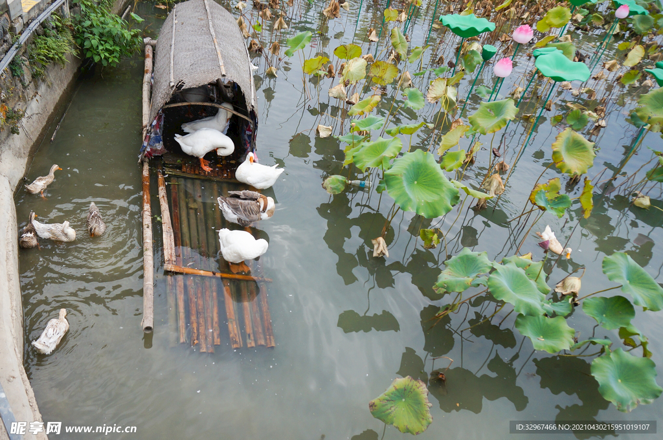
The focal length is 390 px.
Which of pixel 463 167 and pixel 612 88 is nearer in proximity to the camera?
pixel 463 167

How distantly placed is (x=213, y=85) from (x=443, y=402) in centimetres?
578

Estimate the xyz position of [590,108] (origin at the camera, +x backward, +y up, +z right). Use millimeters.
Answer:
(-9094, 2620, 6083)

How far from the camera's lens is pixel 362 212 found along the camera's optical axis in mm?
5789

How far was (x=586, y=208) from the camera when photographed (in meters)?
4.20

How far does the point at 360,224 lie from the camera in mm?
5602

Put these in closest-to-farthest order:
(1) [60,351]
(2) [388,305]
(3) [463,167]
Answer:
(1) [60,351] < (2) [388,305] < (3) [463,167]

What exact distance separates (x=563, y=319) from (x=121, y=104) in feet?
23.9

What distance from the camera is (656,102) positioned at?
18.4ft

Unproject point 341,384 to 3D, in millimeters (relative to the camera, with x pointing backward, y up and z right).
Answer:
(-3771, -1603, 98)

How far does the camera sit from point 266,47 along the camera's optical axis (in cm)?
923

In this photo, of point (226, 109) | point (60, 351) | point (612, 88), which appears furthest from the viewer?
point (612, 88)

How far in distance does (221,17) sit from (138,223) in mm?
4379

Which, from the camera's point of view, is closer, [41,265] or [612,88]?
[41,265]

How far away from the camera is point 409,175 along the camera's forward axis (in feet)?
14.2

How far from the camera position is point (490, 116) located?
200 inches

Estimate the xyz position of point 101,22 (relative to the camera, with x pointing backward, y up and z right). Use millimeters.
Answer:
(-6676, 3395, -3952)

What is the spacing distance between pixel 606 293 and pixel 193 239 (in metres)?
5.29

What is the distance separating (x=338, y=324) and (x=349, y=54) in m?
4.82

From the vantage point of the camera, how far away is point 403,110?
816 centimetres

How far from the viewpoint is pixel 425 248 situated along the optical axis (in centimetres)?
512

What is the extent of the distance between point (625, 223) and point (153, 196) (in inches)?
287

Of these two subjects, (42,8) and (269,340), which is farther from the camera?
(42,8)
